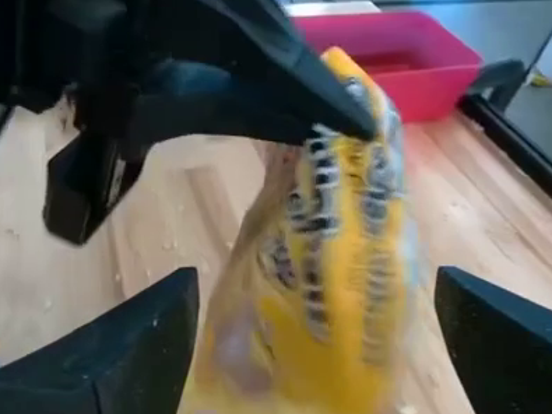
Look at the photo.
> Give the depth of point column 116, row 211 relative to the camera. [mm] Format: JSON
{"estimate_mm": 356}
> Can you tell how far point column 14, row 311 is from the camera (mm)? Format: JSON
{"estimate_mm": 289}
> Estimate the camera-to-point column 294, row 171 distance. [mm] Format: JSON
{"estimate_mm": 148}
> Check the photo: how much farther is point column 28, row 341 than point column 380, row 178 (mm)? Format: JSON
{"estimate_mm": 137}
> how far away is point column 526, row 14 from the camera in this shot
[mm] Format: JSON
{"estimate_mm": 3031}
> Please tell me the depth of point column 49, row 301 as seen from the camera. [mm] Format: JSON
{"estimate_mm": 296}
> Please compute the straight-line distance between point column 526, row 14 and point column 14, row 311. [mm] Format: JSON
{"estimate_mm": 3586}
